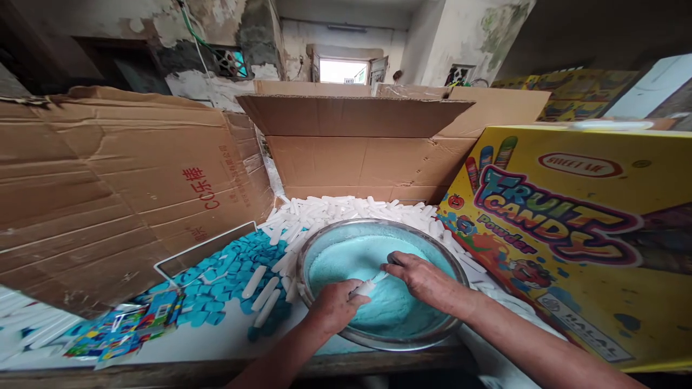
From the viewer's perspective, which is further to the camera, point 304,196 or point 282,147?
point 304,196

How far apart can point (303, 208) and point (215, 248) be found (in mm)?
294

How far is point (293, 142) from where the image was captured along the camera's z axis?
1.573 ft

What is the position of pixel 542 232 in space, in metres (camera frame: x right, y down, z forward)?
(0.430, 0.104, 0.361)

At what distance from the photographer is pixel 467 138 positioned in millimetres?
505

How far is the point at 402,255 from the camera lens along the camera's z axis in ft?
0.941

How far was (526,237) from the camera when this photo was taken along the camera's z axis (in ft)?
1.274

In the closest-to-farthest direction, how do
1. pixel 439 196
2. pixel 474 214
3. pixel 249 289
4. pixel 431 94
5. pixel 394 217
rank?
pixel 249 289, pixel 431 94, pixel 474 214, pixel 394 217, pixel 439 196

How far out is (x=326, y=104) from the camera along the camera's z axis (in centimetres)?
35.0

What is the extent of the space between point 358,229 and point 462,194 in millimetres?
383

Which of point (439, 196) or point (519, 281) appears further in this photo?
point (439, 196)

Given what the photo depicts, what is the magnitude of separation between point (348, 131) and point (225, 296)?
611 millimetres

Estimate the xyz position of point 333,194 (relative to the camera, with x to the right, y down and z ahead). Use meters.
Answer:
(-0.029, -0.005, 0.693)

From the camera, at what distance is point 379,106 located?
36.2 centimetres

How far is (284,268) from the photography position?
0.448 m

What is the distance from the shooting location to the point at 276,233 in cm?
54.1

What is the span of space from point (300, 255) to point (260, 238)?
0.196 metres

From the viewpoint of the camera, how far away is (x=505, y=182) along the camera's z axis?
0.430m

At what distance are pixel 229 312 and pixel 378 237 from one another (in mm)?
431

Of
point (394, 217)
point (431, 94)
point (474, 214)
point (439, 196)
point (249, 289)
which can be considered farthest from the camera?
point (439, 196)

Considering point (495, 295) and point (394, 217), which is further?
point (394, 217)

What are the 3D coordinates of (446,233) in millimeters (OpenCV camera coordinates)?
(382, 184, 611)

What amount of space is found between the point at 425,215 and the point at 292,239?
0.522 meters
